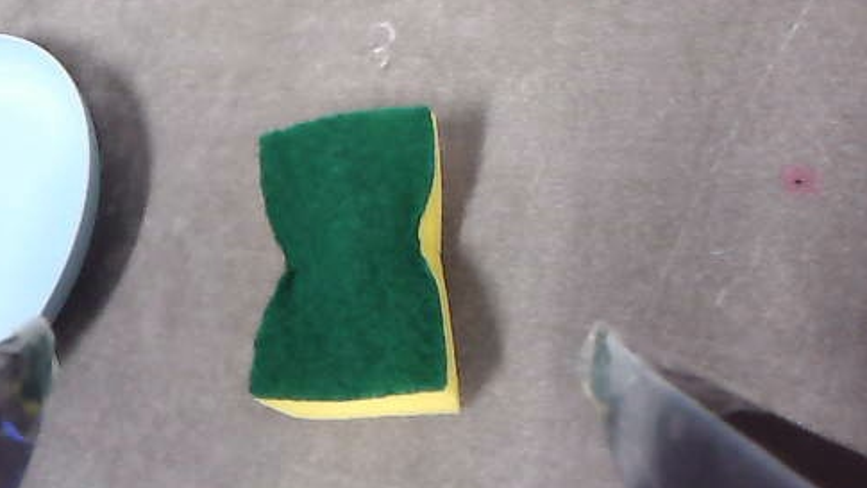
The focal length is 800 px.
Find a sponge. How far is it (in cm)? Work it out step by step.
Position in the image: (354, 335)
Edges: (340, 116), (356, 417)
Apparent size = √((356 − 340)² + (417 − 116)²) = 301 px
Real size ≈ 10.3 cm
Distance from the camera = focal length × real size ÷ apparent size = 800 × 10.3 ÷ 301 = 27.4 cm
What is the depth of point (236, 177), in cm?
33.9
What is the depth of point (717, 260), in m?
0.25
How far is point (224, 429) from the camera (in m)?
0.30
